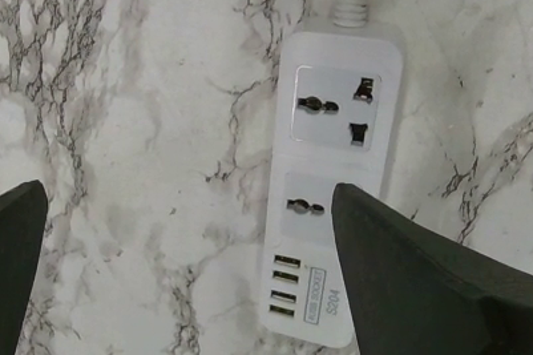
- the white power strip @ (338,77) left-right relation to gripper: right
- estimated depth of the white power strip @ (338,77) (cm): 21.0
